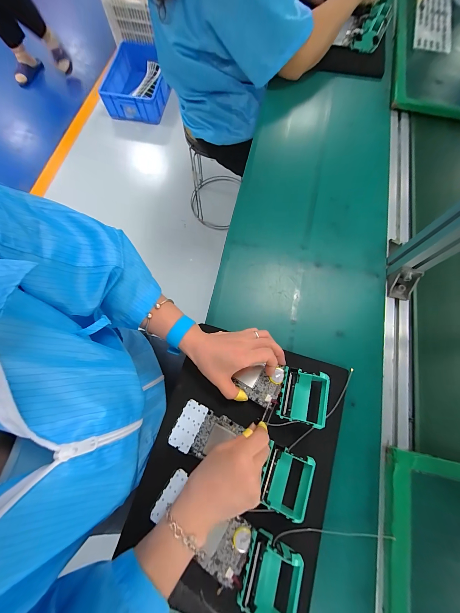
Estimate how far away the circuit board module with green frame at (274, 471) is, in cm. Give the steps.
Endpoints: (174, 426), (310, 493)
Physical size: about 21.0 cm
Apparent size = sqrt((310 - 174)^2 + (493 - 426)^2) = 152 px
Focal length: about 240 px
Distance from the camera = focal length * physical size / apparent size = 240 * 21.0 / 152 = 33.2 cm
